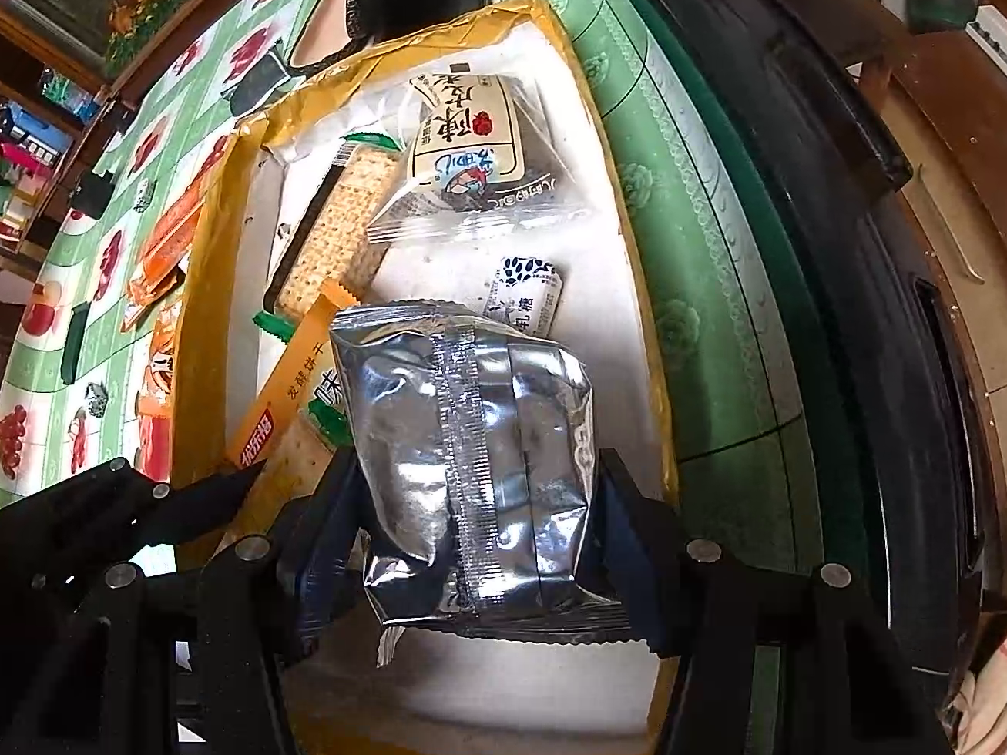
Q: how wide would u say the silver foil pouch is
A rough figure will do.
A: 5 cm
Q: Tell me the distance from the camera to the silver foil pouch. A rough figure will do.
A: 10 cm
